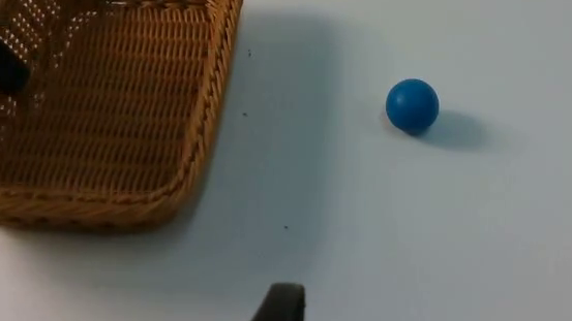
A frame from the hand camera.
Prompt: need width of the ball at column 413, row 106
Reply in plain English.
Response: Maybe 4 centimetres.

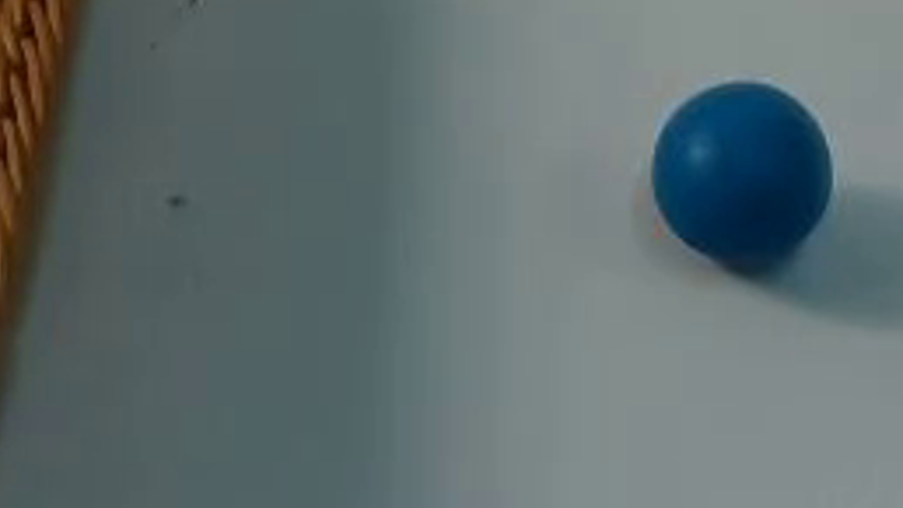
Prompt: need width of the blue ball at column 740, row 173
Reply in plain English.
Response: Maybe 4 centimetres.

